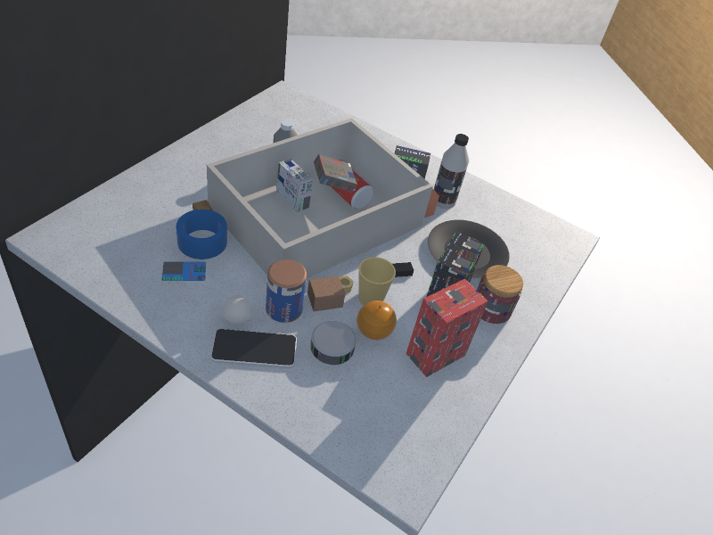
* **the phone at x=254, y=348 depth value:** 1.23 metres
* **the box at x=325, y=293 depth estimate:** 1.30 metres
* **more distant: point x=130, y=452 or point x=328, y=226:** point x=130, y=452
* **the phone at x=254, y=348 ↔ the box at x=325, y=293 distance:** 0.18 metres
